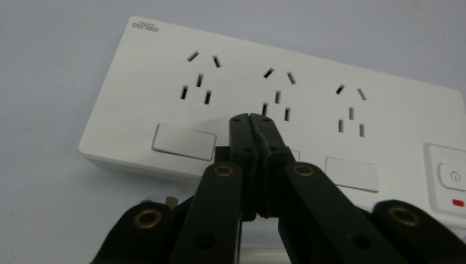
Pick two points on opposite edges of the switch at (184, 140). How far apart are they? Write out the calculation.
Physical span ≈ 1.3 cm
Edge pixels: (181, 155), (187, 129)
Span in pixels = √((187 - 181)² + (155 - 129)²) = 27 px
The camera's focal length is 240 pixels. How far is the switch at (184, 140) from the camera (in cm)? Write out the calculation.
Distance = focal length × physical span / span in pixels = 240 × 1.3 / 27 = 11.6 cm
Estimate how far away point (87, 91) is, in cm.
14.7
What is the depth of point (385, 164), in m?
0.129
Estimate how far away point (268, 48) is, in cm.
14.4
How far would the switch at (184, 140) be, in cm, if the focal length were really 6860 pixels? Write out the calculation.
Distance = focal length × physical span / span in pixels = 6860 × 1.3 / 27 = 330.3 cm
